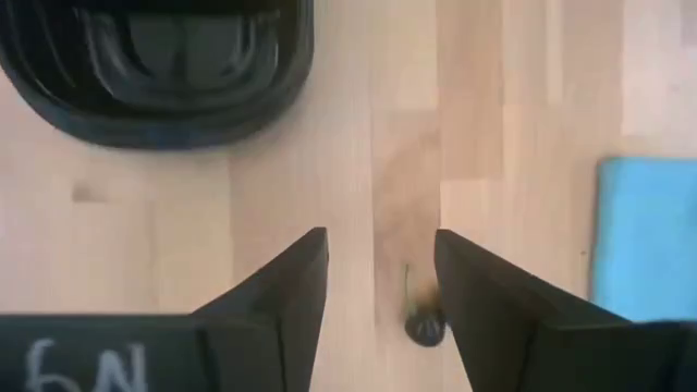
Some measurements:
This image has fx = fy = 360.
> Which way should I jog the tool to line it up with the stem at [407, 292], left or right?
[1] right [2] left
1
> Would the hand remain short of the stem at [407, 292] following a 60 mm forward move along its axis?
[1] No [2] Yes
2
